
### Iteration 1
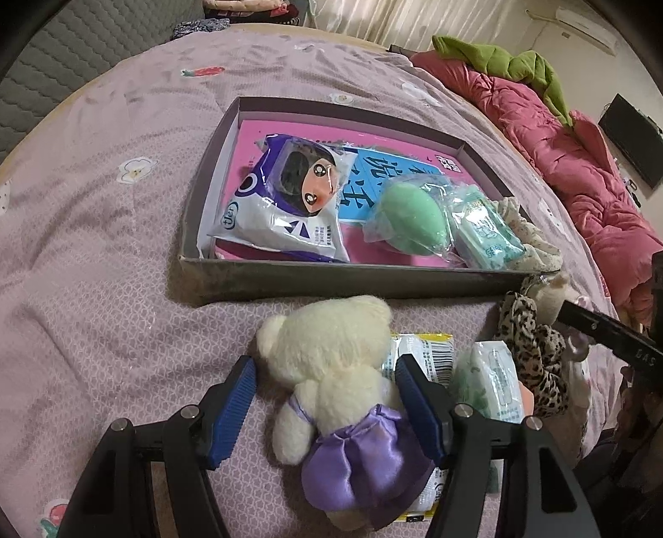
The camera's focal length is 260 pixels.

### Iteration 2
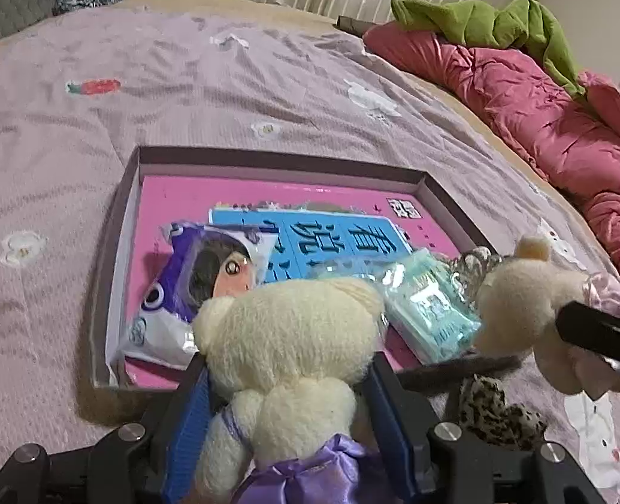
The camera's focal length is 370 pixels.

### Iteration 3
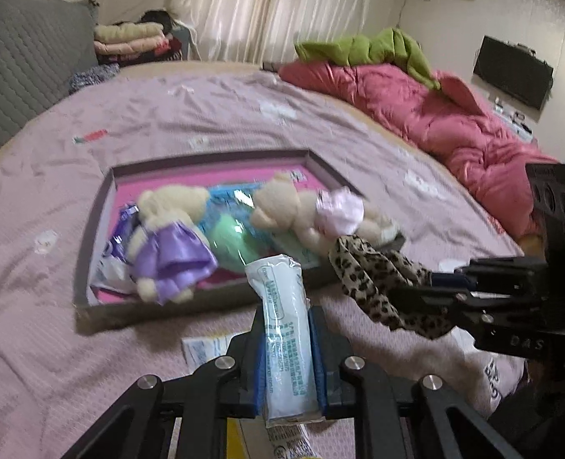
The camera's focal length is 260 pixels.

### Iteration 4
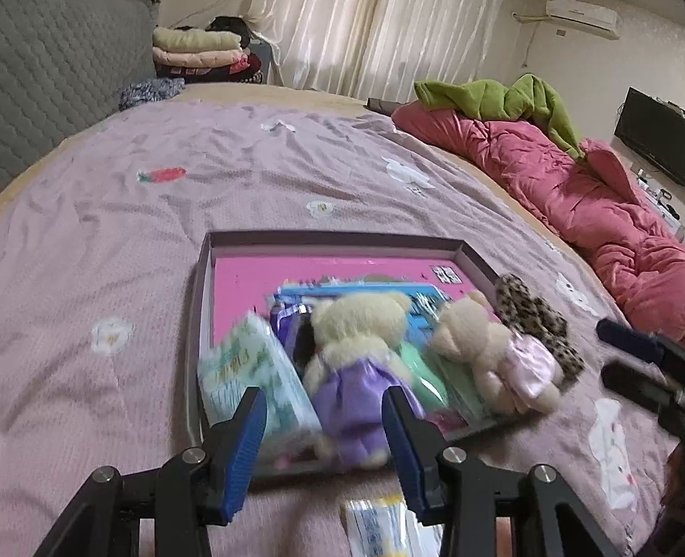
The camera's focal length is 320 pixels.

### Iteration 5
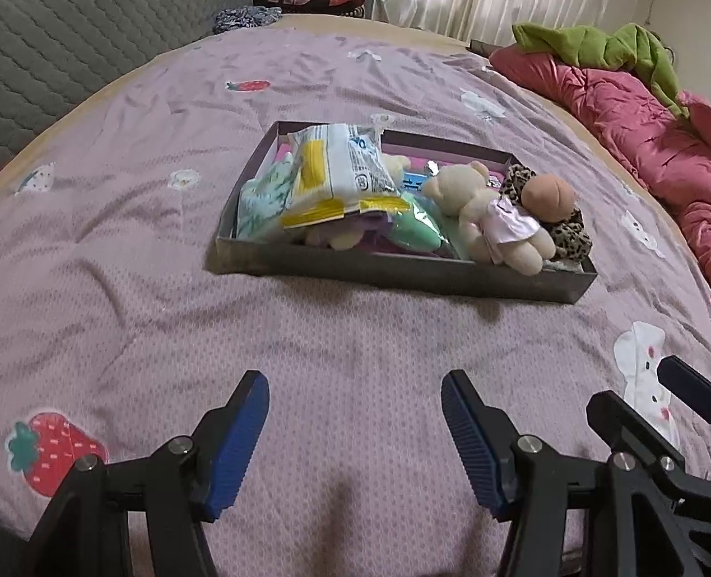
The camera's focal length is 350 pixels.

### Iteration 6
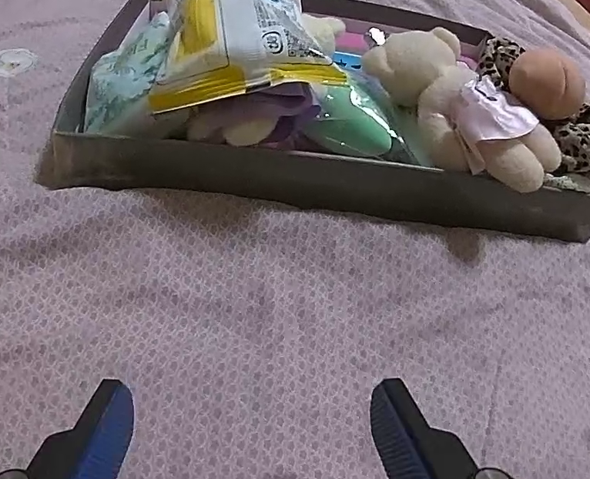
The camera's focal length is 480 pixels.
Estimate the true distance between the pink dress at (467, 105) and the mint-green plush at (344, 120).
2.3 inches
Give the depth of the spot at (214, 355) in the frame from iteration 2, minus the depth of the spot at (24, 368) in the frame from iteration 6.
-1.6 inches
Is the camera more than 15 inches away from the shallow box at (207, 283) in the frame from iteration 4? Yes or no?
no
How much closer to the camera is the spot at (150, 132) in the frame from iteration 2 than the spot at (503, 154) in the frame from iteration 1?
3.5 inches
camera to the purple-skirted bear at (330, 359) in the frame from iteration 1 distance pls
3.8 inches
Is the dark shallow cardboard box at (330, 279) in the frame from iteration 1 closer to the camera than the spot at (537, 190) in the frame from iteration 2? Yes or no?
yes
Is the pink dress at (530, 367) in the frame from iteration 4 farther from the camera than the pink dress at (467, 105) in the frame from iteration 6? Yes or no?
no
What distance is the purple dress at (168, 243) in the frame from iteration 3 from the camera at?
5.9 inches
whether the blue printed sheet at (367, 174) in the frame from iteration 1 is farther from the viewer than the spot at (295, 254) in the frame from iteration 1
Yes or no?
yes
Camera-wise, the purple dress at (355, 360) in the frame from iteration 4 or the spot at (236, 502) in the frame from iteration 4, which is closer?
the spot at (236, 502) in the frame from iteration 4
